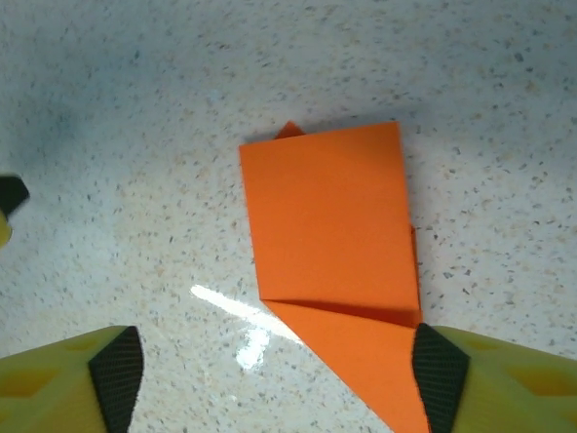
Question: pointing line of jaws within 19 mm of the paper near column 329, row 222
Answer: Nope.

Question: What distance along the pointing axis separates the jaws from the paper near column 329, row 222 (mm)?
Answer: 113

